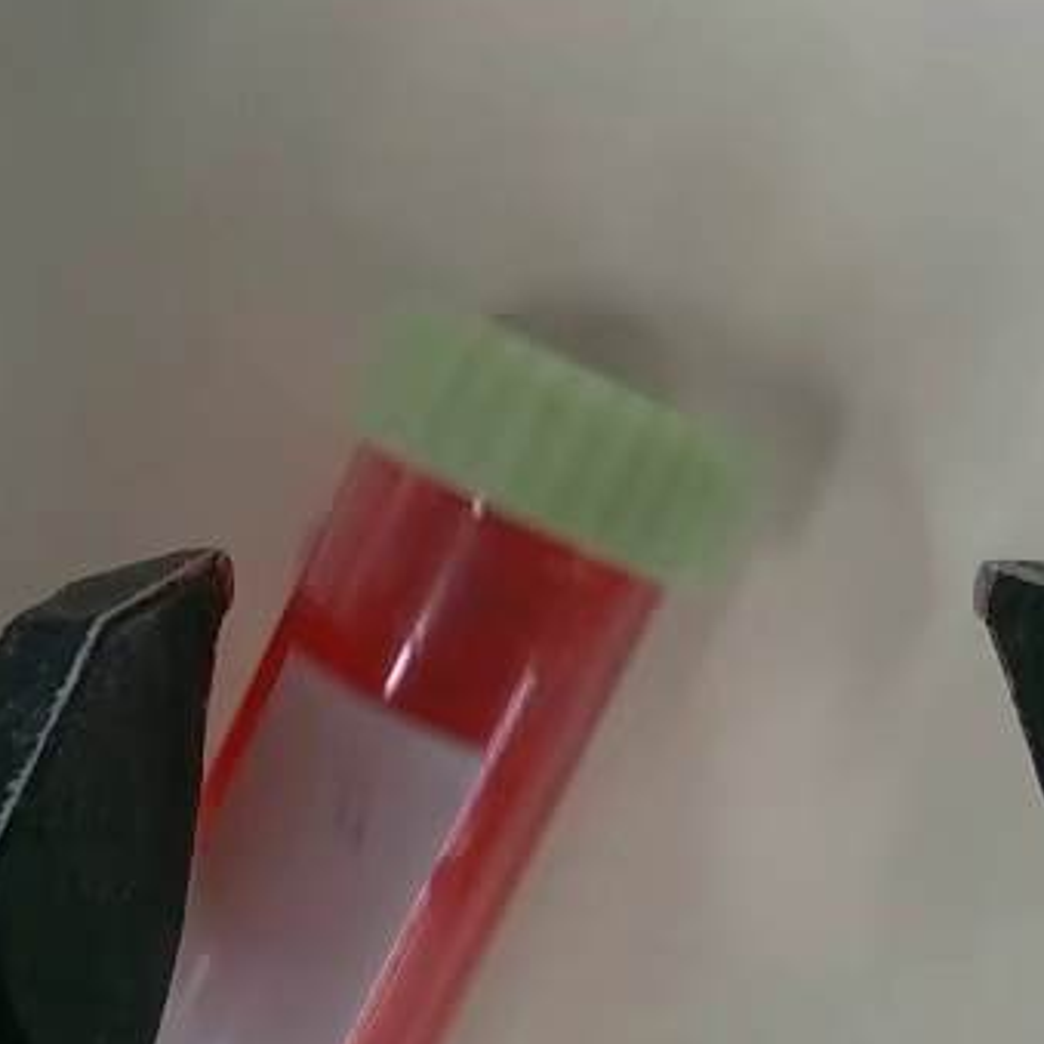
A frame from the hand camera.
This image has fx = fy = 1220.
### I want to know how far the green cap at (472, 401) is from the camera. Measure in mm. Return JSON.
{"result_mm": 101}

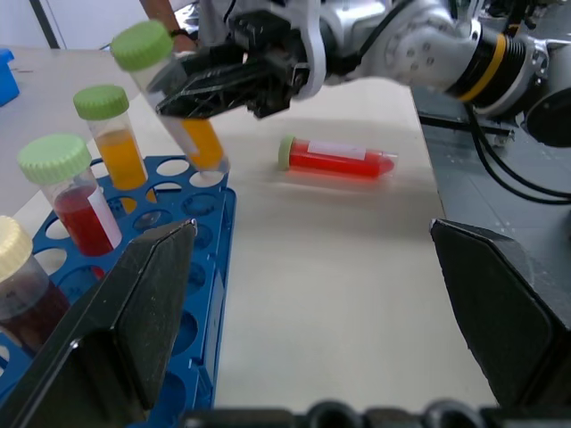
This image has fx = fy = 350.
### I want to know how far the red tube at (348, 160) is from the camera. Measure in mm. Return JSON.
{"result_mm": 337}

